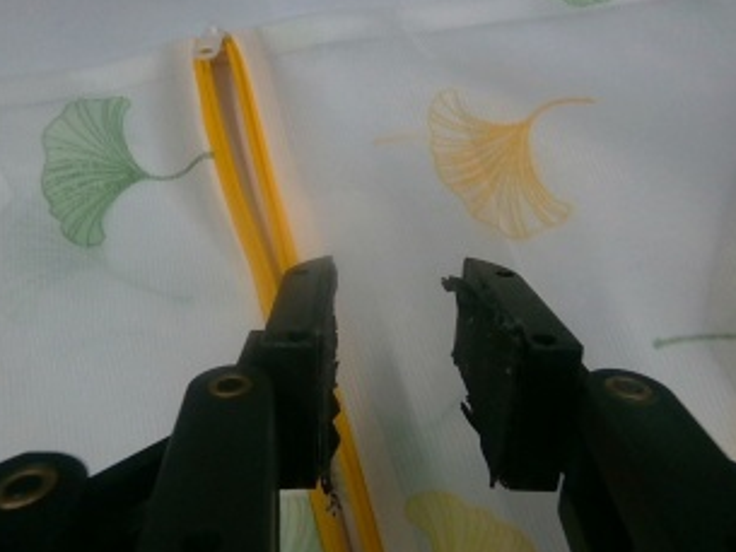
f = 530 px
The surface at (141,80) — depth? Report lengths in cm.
18.0 cm
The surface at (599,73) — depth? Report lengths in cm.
19.2 cm
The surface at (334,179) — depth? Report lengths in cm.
17.0 cm
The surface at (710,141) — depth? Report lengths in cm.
17.8 cm
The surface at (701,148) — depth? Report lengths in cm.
17.7 cm
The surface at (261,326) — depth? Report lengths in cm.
15.2 cm
